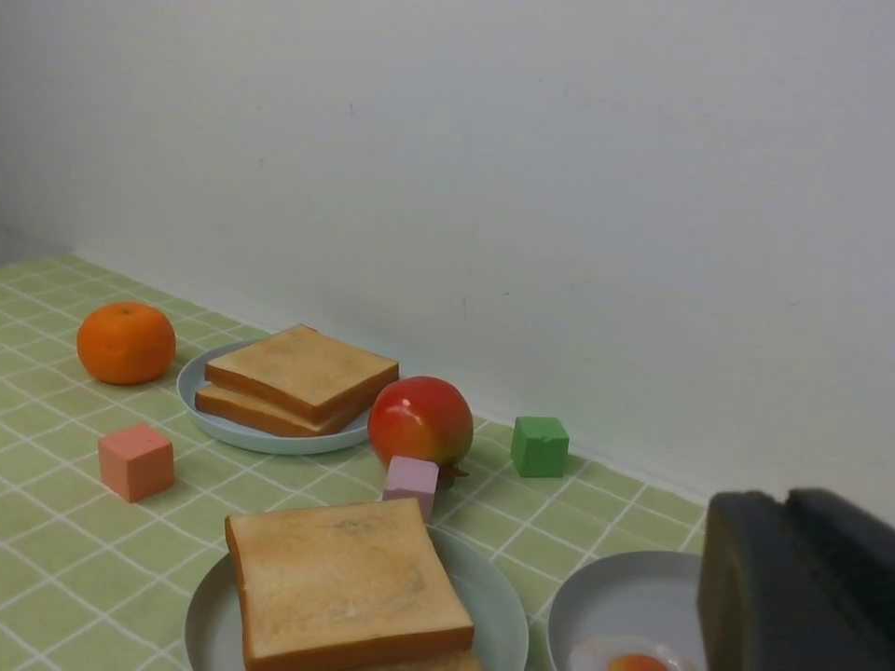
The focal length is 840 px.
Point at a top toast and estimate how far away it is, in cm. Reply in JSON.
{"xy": [351, 604], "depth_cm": 44.0}
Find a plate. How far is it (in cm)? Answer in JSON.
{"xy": [488, 595], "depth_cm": 50.8}
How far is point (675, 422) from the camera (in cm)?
64.7
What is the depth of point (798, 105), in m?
0.539
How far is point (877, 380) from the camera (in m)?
0.560
